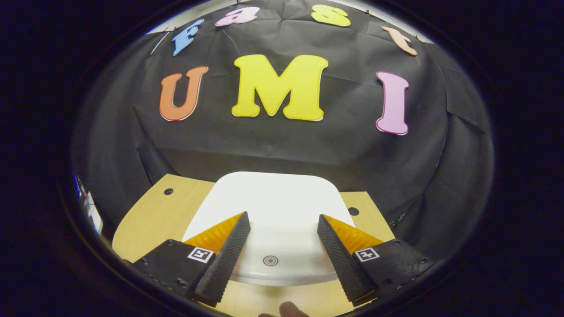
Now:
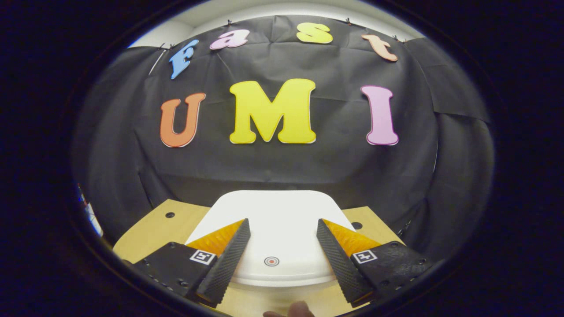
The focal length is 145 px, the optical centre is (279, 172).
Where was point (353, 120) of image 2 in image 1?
[364, 104]
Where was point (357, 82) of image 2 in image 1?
[373, 67]
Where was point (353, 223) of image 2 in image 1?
[350, 208]
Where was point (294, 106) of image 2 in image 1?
[303, 82]
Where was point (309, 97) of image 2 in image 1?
[320, 74]
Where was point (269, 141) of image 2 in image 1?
[273, 115]
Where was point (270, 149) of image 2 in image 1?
[274, 124]
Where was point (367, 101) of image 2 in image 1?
[381, 87]
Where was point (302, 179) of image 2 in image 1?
[304, 157]
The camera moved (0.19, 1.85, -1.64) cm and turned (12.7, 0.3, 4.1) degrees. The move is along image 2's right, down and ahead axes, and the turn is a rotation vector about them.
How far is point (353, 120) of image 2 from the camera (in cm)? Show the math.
Same point in image 1: (364, 104)
Lens distortion: too large to triangulate
Depth by eye ≈ 45.9 cm
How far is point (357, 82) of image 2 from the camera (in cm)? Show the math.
Same point in image 1: (373, 67)
Lens distortion: too large to triangulate
Depth by eye ≈ 41.0 cm
